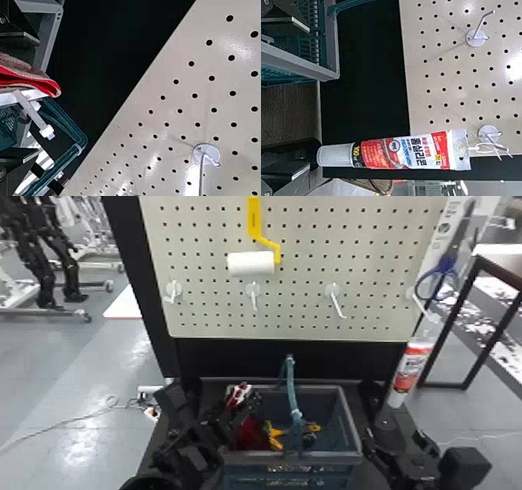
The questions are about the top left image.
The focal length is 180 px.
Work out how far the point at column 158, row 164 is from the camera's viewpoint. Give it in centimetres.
29.5 centimetres

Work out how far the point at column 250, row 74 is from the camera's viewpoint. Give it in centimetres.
20.3 centimetres

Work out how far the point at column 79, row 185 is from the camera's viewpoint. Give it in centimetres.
40.6 centimetres

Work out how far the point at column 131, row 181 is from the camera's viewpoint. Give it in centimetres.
33.4 centimetres

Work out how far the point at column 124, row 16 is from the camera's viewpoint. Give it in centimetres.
25.5 centimetres

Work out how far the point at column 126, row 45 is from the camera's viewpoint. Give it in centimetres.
26.9 centimetres

